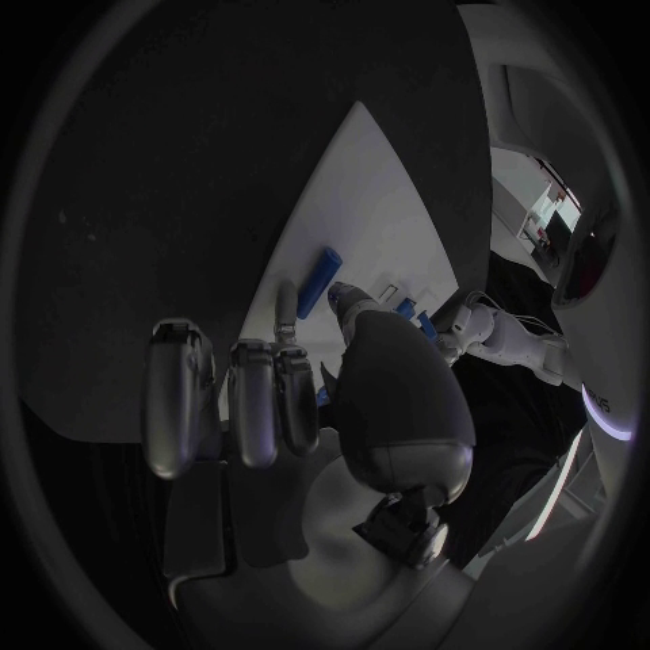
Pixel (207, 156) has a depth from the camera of 6.1 cm.
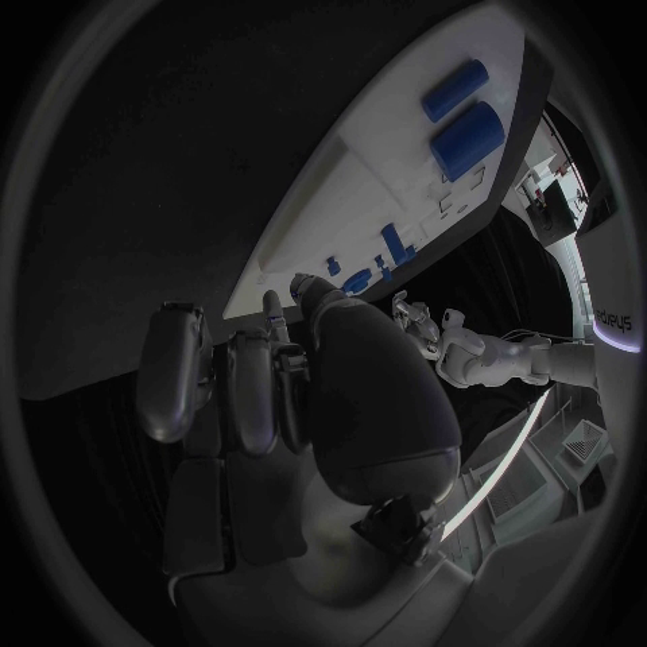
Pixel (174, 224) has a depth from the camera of 8.7 cm.
